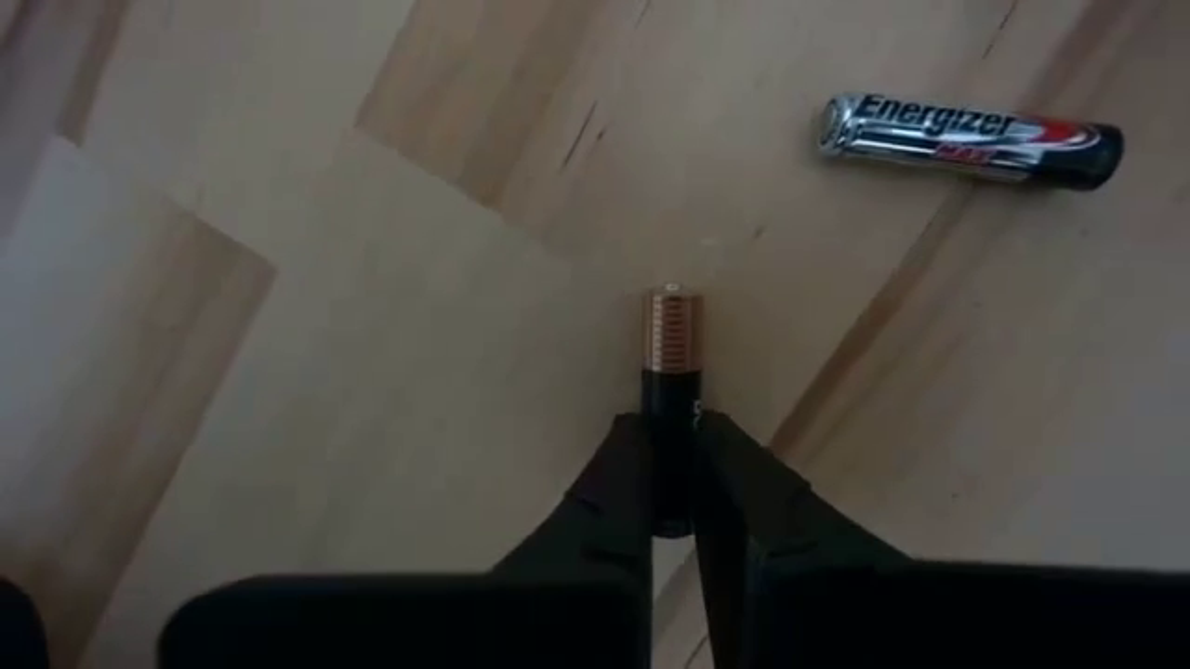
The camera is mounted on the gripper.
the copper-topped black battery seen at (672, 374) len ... 4.1 centimetres
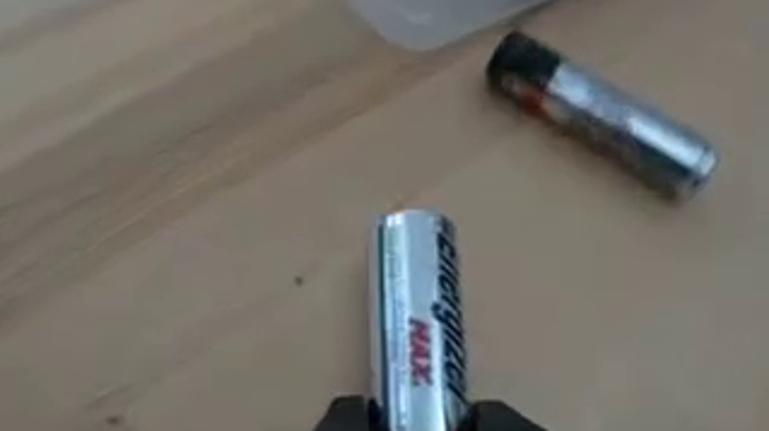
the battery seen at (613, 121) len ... 3.6 centimetres
